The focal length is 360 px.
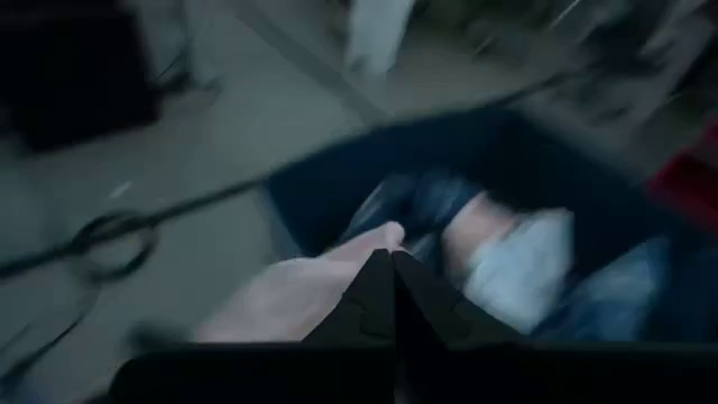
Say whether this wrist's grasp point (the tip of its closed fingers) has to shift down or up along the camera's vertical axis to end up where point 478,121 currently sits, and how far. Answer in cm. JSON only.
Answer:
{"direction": "up", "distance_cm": 12.6}

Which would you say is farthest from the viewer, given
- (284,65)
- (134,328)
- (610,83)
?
(610,83)

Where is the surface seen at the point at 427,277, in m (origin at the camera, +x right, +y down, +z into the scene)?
(0.016, 0.017, 0.085)

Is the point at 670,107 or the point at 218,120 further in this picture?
the point at 670,107

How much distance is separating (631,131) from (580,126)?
0.410 meters

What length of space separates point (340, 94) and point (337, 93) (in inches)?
0.95

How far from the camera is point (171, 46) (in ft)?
6.925

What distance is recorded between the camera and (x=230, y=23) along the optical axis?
2718mm

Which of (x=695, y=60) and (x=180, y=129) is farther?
(x=695, y=60)

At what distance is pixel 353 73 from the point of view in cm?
252.7

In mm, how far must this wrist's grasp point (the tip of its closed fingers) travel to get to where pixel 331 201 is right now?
273

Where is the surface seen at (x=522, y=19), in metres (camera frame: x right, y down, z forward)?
(1.457, -1.691, 3.269)

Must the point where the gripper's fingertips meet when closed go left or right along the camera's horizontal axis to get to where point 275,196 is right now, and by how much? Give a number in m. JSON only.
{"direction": "left", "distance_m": 0.083}

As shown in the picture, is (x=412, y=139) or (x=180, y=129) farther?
(x=180, y=129)

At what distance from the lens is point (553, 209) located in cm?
47.6

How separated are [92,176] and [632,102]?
3676 millimetres

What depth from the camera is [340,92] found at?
7.648 ft

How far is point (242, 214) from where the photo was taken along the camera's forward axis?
5.034 feet

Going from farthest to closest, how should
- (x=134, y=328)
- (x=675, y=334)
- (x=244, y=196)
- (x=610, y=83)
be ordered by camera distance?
(x=610, y=83), (x=244, y=196), (x=134, y=328), (x=675, y=334)

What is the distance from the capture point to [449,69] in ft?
9.238

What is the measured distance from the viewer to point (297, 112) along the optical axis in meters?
2.108

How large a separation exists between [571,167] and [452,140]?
0.148 meters

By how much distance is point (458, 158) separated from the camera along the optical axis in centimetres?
48.5

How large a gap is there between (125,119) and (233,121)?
503 mm

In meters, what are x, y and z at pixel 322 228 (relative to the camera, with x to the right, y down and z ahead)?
(-0.042, 0.024, 0.386)

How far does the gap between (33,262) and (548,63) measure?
3.703 m

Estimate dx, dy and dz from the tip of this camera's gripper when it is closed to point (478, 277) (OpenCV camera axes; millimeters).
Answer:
(92, 44, 209)
